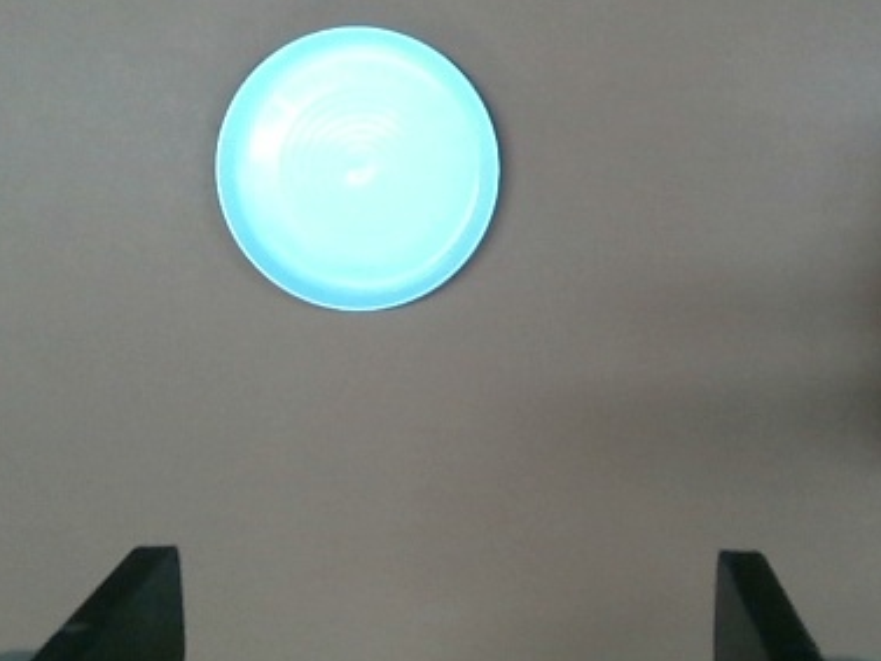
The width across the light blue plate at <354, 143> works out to 18 cm.
